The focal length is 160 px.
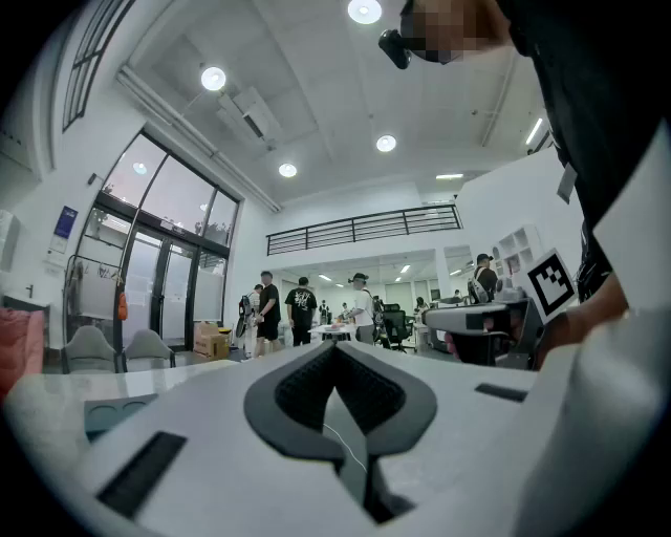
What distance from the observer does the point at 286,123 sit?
3451 millimetres

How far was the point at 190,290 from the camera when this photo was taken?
9.740 feet

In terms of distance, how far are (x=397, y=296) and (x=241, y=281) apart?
264.03 inches

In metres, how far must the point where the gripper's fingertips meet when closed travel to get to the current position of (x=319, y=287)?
8.13

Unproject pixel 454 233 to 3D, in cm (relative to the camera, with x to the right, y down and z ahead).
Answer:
(328.8, -87.4, 369.3)

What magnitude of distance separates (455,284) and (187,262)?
10931mm

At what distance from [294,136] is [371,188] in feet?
9.83

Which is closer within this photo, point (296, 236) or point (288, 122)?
point (288, 122)

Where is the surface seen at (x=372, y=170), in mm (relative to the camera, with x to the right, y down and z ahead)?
(1359, -3363, 5047)

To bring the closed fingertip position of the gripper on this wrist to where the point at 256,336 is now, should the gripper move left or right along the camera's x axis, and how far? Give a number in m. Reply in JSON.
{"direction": "left", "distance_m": 1.719}

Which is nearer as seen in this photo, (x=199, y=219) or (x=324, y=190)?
(x=199, y=219)

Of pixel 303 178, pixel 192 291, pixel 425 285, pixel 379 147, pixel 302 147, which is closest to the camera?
pixel 192 291

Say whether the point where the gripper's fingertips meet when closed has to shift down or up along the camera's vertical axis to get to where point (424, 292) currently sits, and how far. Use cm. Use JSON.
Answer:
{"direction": "down", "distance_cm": 125.6}

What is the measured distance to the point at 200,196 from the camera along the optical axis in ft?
10.83

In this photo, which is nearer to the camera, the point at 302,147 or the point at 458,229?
the point at 458,229

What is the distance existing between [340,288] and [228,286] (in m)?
5.08

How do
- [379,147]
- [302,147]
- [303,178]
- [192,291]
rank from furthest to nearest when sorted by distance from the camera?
1. [303,178]
2. [302,147]
3. [379,147]
4. [192,291]

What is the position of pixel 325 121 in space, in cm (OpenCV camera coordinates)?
(-24.7, -406.4, 354.9)

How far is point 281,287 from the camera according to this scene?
6337 millimetres

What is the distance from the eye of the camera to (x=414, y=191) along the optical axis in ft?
15.12

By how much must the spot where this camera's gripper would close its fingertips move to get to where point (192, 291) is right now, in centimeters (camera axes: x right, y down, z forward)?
(-338.4, 56.3, 289.8)

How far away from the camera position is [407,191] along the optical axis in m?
4.68

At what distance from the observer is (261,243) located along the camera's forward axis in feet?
17.44

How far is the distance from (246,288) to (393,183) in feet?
19.61

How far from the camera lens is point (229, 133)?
3.16 metres

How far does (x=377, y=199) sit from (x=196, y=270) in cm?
556.1

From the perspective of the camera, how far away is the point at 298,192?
5690mm
